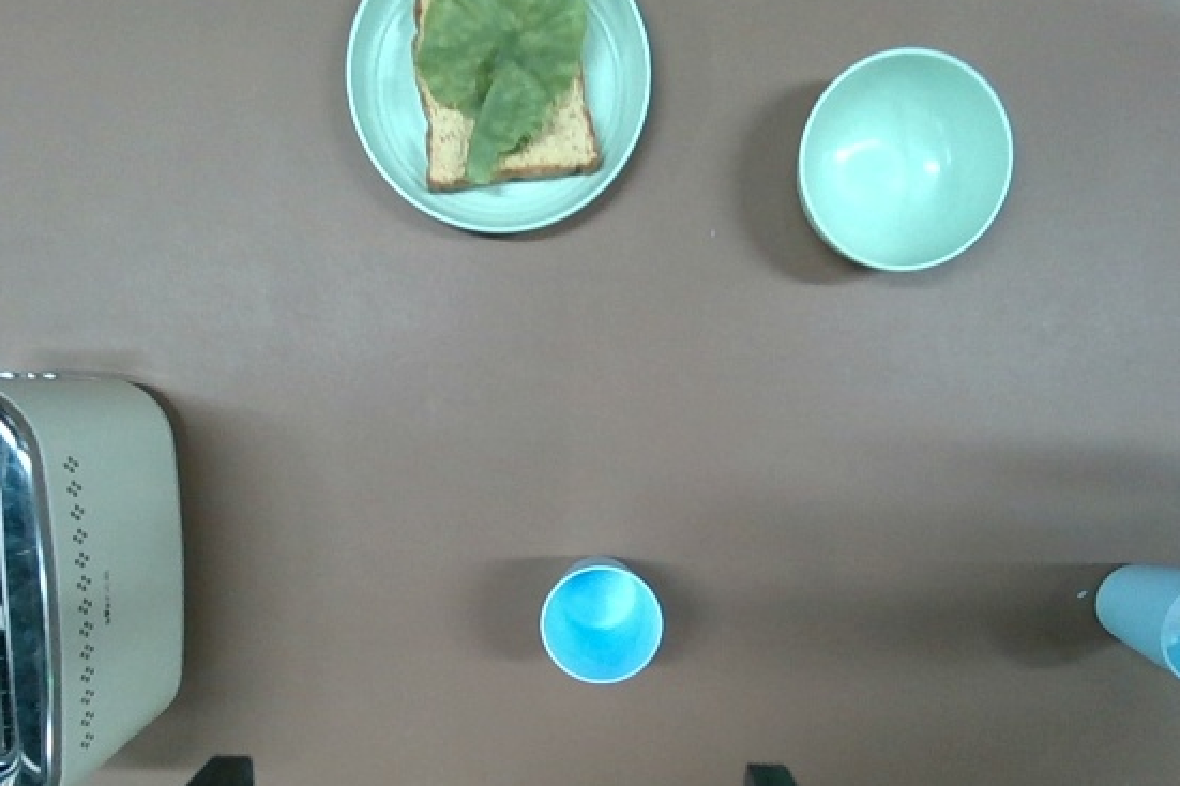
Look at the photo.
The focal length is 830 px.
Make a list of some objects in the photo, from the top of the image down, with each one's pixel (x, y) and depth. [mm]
1. mint green bowl: [904, 159]; 556 mm
2. blue cup: [602, 624]; 598 mm

